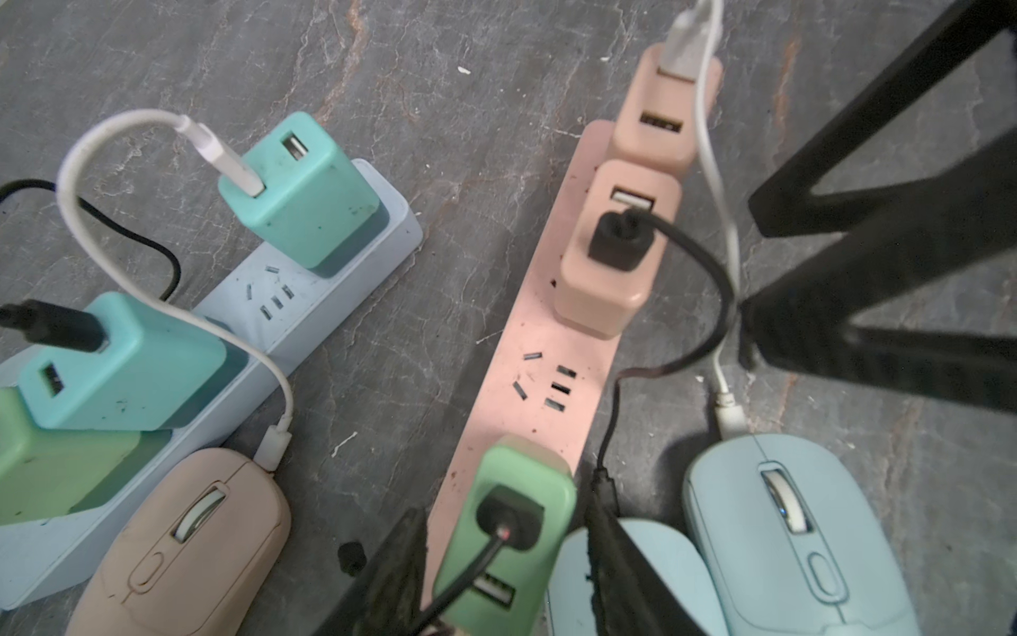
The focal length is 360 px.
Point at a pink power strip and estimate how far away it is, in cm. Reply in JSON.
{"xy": [544, 342], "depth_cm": 14.3}
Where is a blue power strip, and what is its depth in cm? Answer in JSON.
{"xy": [330, 286], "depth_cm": 16.0}
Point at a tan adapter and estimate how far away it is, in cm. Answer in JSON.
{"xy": [656, 121], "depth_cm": 11.0}
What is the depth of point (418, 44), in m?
0.22
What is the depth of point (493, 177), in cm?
19.5
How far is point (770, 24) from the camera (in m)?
0.20
